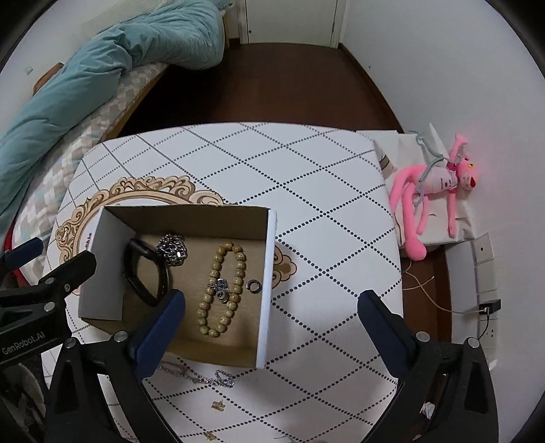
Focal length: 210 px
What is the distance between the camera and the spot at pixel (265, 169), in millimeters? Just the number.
258
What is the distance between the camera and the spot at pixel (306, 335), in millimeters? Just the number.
189
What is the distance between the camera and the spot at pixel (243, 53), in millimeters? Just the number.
1274
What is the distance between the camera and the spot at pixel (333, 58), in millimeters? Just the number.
1259
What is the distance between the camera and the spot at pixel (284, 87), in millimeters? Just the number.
1032
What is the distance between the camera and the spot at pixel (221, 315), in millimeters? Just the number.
193
